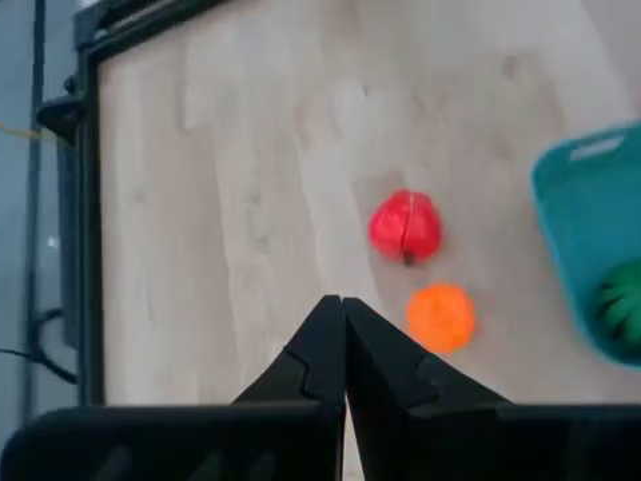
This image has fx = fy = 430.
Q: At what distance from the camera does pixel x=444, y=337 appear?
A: 12.6 inches, roughly.
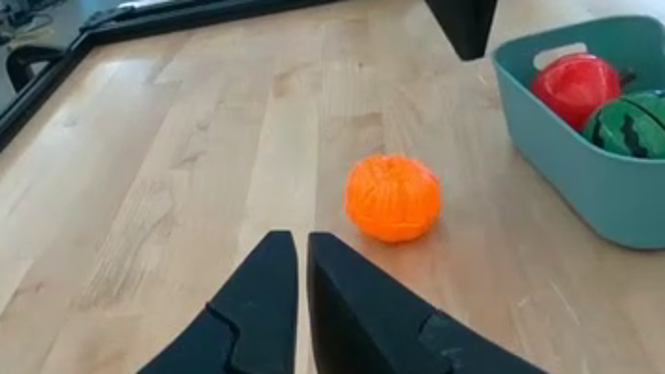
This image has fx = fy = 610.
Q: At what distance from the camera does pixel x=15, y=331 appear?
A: 13.3 inches, roughly.
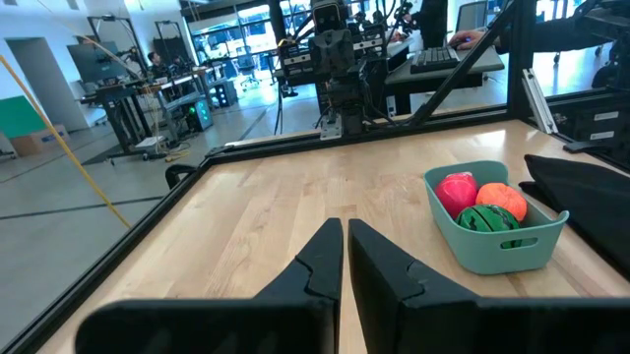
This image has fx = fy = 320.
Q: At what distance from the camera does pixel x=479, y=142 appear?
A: 24.8 inches, roughly.
